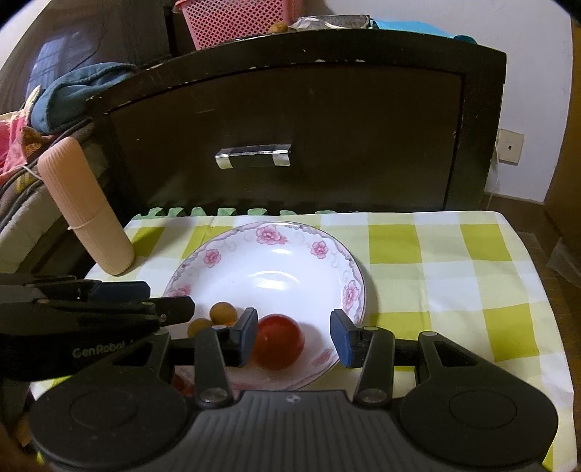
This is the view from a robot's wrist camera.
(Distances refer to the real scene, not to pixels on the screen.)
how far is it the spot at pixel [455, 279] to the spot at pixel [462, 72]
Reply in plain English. The segment joining the spot at pixel [455, 279] and the spot at pixel [462, 72] has a length of 0.204 meters.
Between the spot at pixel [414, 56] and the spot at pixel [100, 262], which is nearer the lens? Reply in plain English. Looking at the spot at pixel [100, 262] and the spot at pixel [414, 56], the camera sits closer to the spot at pixel [414, 56].
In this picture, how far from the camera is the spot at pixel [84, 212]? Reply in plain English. The spot at pixel [84, 212] appears at a camera distance of 0.235 meters.
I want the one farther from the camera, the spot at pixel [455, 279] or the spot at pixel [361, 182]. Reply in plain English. Between the spot at pixel [455, 279] and the spot at pixel [361, 182], the object deeper in the scene is the spot at pixel [361, 182].
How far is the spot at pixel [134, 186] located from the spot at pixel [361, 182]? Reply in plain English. The Euclidean distance from the spot at pixel [134, 186] to the spot at pixel [361, 182] measures 0.350 meters.
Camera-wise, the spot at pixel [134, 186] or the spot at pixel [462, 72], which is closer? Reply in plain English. Out of the spot at pixel [134, 186] and the spot at pixel [462, 72], closest to the camera is the spot at pixel [462, 72].
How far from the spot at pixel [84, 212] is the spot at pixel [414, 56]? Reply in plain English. The real-world distance between the spot at pixel [414, 56] and the spot at pixel [84, 212] is approximately 0.373 meters.
